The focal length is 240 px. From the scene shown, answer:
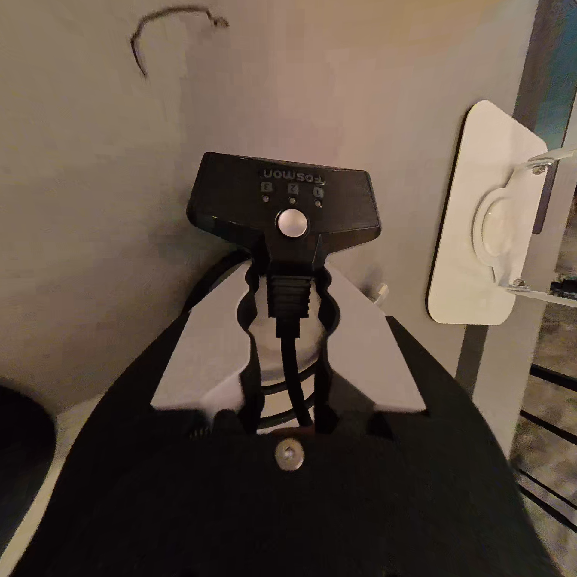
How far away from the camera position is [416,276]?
0.247 metres

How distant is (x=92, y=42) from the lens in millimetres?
123

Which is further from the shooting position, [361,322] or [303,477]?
[361,322]

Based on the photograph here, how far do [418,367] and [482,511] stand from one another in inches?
1.30

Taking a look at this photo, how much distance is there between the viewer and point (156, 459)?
49 millimetres

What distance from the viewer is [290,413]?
0.199 m

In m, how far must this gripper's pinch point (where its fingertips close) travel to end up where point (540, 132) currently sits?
0.373

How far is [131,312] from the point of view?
0.498 ft

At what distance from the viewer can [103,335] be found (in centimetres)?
14.8

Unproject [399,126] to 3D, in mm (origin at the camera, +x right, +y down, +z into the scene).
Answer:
(96, -139, 208)

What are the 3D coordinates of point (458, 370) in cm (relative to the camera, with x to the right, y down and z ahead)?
(21.2, 10.3, 30.2)

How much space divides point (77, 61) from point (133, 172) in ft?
0.176

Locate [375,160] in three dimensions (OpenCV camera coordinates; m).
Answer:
(0.073, -0.108, 0.204)

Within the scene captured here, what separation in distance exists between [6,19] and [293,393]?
0.725 ft

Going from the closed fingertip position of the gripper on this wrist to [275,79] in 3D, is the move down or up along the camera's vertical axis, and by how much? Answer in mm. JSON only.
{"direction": "up", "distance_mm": 125}

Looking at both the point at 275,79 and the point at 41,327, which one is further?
the point at 275,79

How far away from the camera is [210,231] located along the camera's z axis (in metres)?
0.118

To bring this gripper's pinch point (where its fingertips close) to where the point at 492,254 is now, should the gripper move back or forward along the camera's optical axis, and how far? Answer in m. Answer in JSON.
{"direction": "forward", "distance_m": 0.121}

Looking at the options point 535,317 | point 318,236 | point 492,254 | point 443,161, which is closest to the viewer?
point 318,236

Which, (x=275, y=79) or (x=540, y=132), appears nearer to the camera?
(x=275, y=79)

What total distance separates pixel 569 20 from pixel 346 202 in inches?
16.45

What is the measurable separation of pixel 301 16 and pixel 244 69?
0.057 metres

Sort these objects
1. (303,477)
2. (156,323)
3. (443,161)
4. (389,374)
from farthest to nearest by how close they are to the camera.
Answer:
(443,161) > (156,323) > (389,374) > (303,477)

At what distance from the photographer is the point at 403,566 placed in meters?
0.037

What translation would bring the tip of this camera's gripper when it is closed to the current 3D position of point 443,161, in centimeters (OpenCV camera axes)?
(15.0, -10.9, 8.3)

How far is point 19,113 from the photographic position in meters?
0.118

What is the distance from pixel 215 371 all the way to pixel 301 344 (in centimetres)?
14.0
